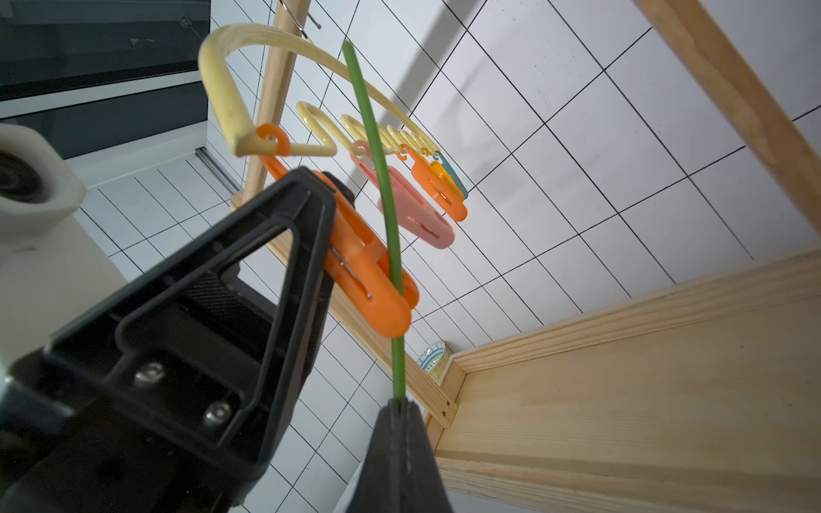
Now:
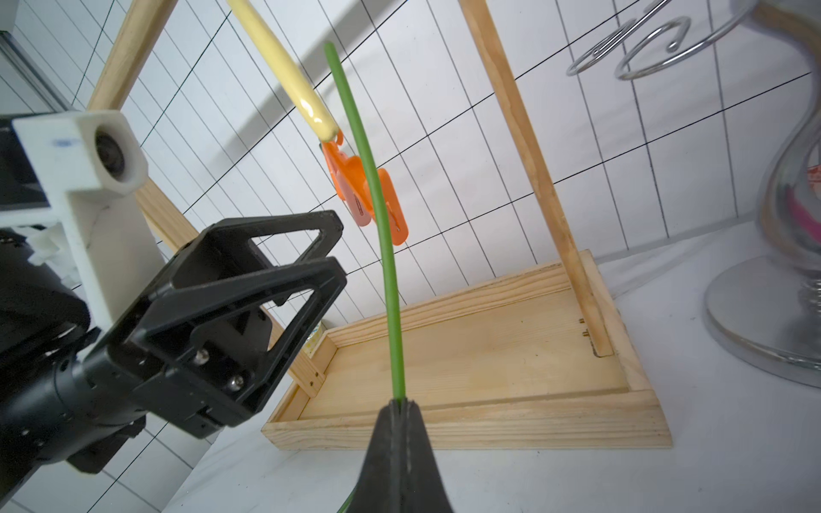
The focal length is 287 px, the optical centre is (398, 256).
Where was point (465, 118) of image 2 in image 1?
[596, 87]
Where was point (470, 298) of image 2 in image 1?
[636, 315]
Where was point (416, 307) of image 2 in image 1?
[556, 328]
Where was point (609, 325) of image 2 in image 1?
out of view
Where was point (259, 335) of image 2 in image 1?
moved
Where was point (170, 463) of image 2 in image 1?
[330, 475]
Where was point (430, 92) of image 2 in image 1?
[542, 73]
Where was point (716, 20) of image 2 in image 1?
out of view
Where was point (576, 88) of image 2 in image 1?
out of view
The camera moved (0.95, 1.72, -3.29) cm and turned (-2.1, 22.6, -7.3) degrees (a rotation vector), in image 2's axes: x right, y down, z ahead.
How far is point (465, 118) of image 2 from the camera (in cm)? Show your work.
Same point in image 1: (596, 87)
Lens distortion: small, but non-square pixels can throw off triangulation
Depth by eye ≈ 45.5 cm
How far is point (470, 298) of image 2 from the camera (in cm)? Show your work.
Same point in image 1: (636, 315)
Lens distortion: small
Corrected for the turn = (636, 315) rotated by (2.1, -22.6, 7.3) degrees = (479, 311)
Parallax in y = 311 − 298 = 13 px
Pixels from centre = 311 − 256 = 55 px
Depth = (focal length × move down − pixels from centre × move ahead) ÷ parallax = (287 × 1.72 − 55 × (-3.29)) ÷ 13 = (493.64 − (-180.95)) ÷ 13 = 674.59 ÷ 13 = 51.9 cm
